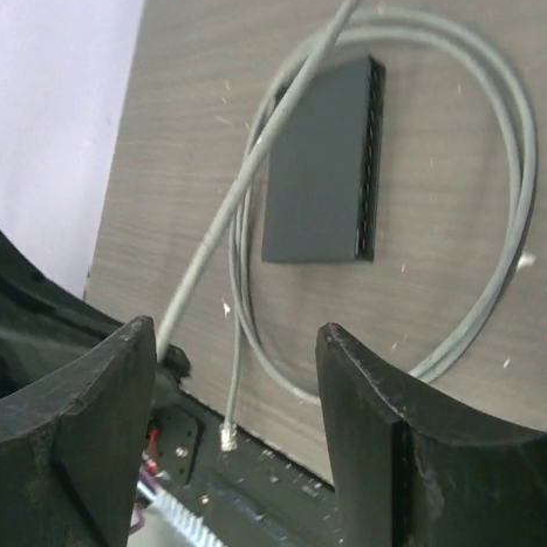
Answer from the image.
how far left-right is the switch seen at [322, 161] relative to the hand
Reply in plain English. I'd say 6.6 cm right.
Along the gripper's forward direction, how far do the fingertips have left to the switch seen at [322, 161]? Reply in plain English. 24.3 cm along the approach axis.
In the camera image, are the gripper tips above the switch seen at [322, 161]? No.
